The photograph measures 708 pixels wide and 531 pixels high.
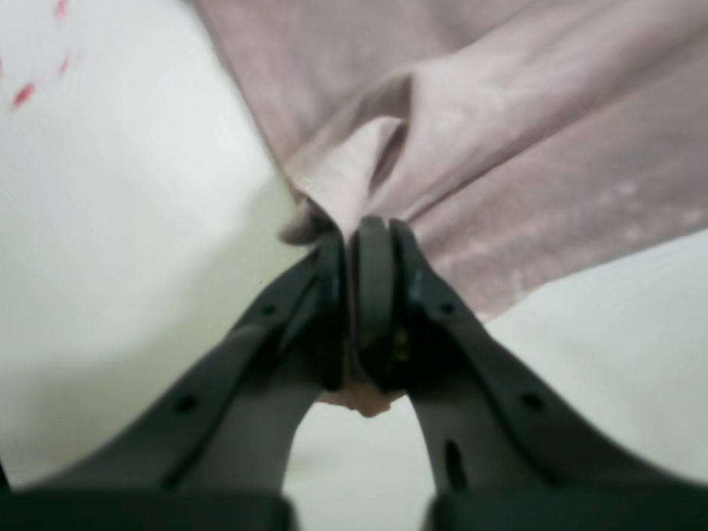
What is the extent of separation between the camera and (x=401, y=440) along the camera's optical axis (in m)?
0.226

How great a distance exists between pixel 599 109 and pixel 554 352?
115 mm

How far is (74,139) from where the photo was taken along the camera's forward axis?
26.4 cm

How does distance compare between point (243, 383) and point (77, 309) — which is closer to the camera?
point (243, 383)

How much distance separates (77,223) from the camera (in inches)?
10.53

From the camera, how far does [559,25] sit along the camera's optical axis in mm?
171

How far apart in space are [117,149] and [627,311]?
30.2 centimetres

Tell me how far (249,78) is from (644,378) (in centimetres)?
25.4

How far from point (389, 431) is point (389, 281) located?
16.2 cm

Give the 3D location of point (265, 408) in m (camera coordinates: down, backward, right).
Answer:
(0.028, -0.078, -0.017)

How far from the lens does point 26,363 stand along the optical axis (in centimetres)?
29.2

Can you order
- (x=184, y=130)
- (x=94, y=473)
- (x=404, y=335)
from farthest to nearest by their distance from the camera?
(x=184, y=130) > (x=404, y=335) > (x=94, y=473)

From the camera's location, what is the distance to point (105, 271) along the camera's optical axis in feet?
0.864

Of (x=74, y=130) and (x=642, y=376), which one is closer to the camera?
(x=642, y=376)

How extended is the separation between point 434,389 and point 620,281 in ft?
0.499

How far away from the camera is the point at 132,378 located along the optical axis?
26.6 cm

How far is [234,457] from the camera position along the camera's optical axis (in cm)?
6.6

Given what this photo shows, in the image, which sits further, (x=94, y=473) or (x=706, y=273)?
(x=706, y=273)

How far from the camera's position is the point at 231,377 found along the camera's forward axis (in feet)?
0.222

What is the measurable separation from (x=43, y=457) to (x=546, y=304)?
14.27 inches

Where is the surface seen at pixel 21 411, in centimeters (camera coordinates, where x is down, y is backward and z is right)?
(10.9, -29.9, -24.7)

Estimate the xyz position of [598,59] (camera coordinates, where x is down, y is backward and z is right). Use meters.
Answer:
(-0.087, -0.167, 0.104)

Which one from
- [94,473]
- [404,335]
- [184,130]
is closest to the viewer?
[94,473]
